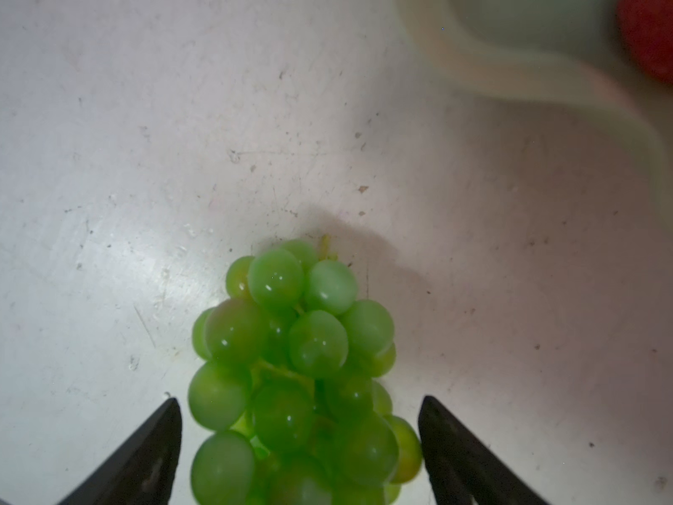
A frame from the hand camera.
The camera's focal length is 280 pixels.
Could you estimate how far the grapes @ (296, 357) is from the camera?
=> The camera is 8.3 centimetres from the grapes @ (296, 357).
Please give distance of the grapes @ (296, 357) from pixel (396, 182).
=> Roughly 7.6 centimetres in a straight line.
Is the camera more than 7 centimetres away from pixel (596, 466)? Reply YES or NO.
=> YES
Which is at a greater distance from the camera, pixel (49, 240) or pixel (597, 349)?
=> That's pixel (597, 349).
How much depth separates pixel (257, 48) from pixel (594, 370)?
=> 3.5 centimetres, approximately.
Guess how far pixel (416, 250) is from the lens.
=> It's roughly 12.5 centimetres from the lens.
